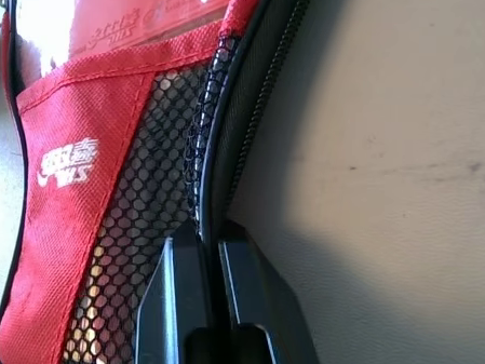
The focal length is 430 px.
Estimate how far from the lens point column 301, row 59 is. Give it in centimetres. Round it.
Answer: 14 centimetres
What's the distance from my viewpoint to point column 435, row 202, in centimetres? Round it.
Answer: 11 centimetres
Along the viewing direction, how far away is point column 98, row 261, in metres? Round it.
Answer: 0.13 metres
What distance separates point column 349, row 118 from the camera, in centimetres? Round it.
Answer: 13 centimetres
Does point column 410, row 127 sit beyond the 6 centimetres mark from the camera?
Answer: yes
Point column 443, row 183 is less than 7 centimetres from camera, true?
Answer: no
